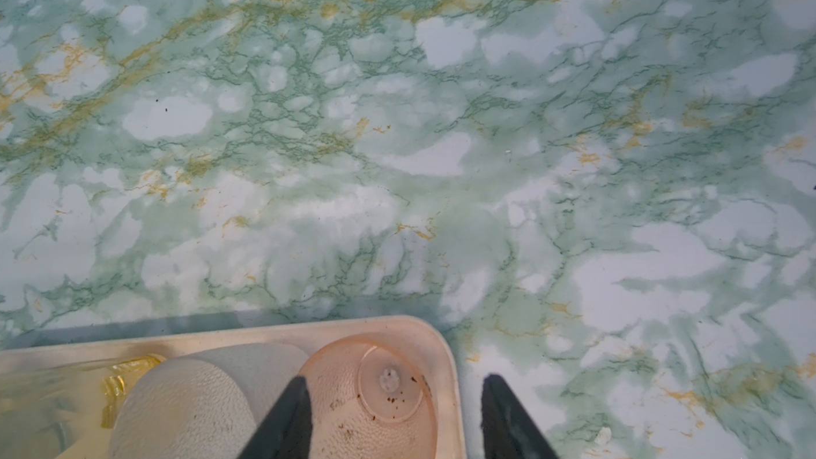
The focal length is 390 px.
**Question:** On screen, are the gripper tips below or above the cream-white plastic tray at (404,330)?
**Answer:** Below.

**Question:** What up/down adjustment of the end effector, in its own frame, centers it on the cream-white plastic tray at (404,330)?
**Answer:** Down by 11.2 centimetres.

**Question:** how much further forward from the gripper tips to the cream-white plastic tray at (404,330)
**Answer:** 12.2 centimetres.

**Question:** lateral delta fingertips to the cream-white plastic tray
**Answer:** Right by 0.9 centimetres.

